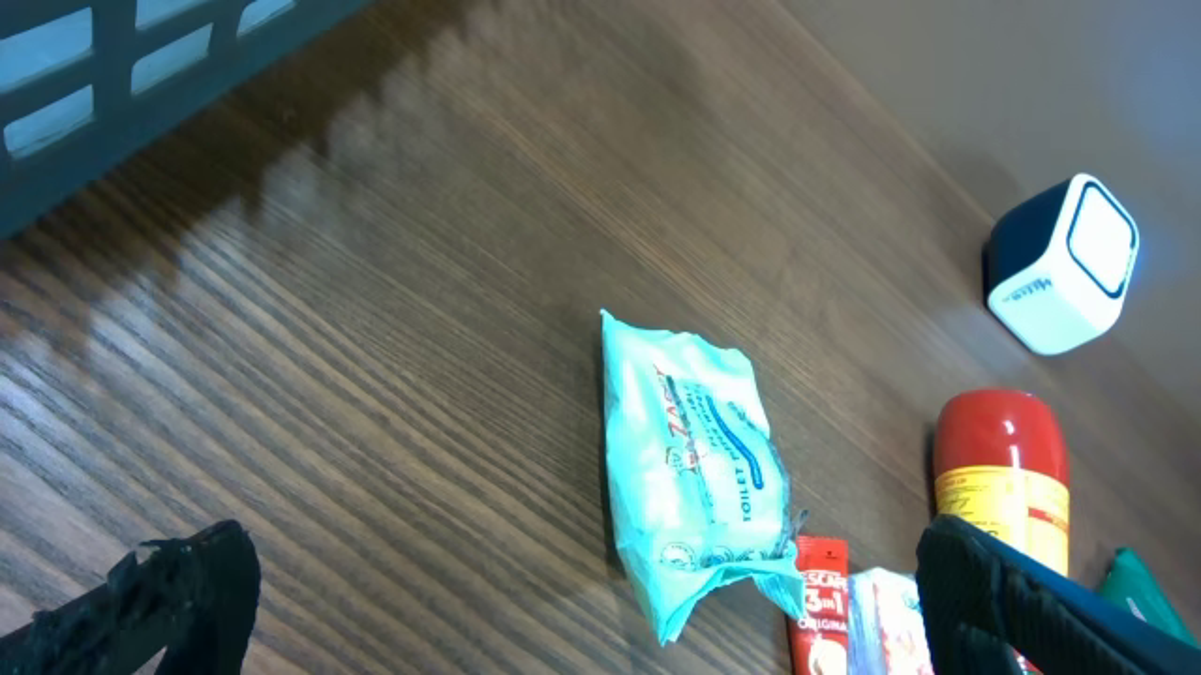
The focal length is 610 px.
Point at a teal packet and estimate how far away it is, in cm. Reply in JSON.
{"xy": [699, 479], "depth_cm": 20.9}
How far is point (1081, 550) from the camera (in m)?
0.412
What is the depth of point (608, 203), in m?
0.301
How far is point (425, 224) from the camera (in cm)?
23.8
